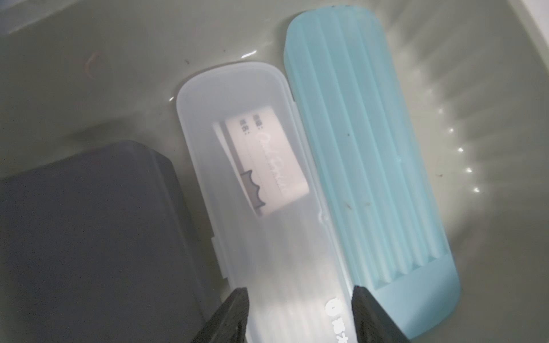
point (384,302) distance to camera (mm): 145
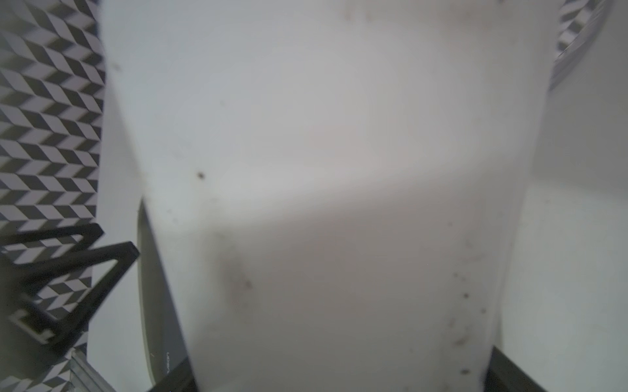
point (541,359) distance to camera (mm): 169
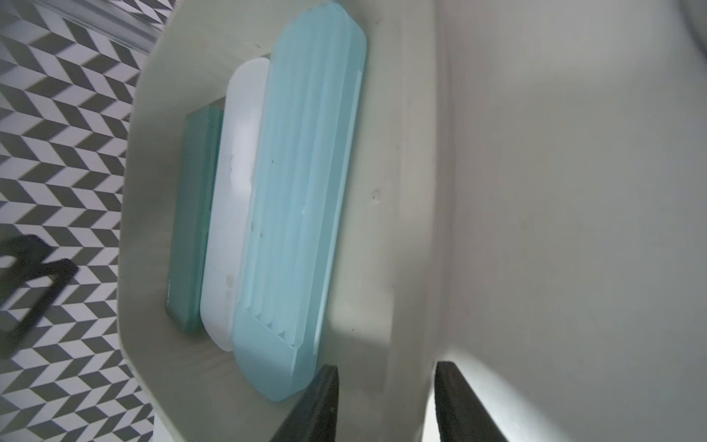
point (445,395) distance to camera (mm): 72
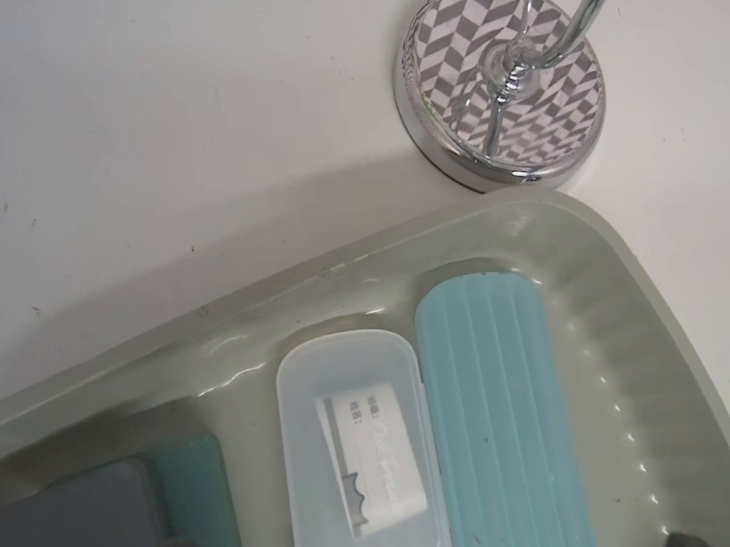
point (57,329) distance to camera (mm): 261
